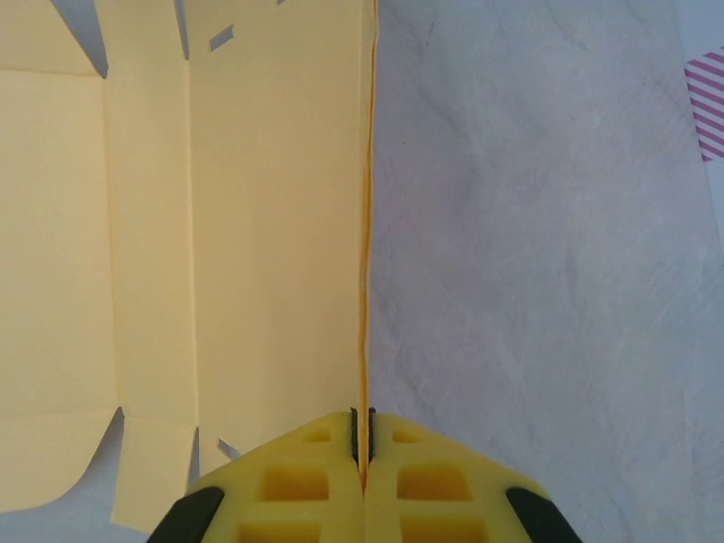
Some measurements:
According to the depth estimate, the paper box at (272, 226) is 13.4 cm from the camera.
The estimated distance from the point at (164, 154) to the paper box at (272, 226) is 7.2 cm.
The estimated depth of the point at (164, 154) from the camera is 17.4 cm.
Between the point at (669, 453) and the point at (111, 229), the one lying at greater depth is the point at (669, 453).
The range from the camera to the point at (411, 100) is 27.4 cm.
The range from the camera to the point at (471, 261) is 28.8 cm.
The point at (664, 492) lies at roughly 35.5 cm from the camera.
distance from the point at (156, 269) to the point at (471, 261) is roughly 18.9 cm
